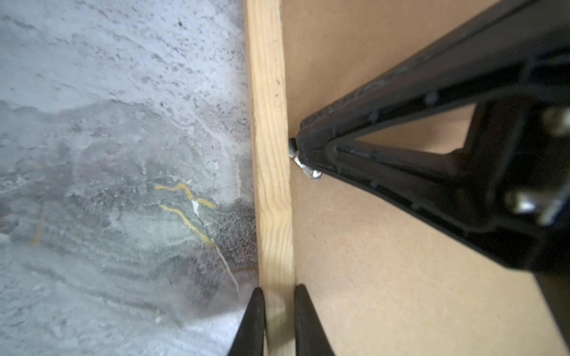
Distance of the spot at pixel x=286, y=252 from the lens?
8.7 cm.

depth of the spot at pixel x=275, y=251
8.6 cm.

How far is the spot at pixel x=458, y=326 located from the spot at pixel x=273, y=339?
13.0 cm.

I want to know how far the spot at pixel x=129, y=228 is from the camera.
9.2 cm.

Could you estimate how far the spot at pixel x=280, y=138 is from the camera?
8.4 cm.

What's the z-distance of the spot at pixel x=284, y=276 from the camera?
8.7 cm.

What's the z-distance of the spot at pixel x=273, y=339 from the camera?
8.7 cm.

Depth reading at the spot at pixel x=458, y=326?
13.1 cm.

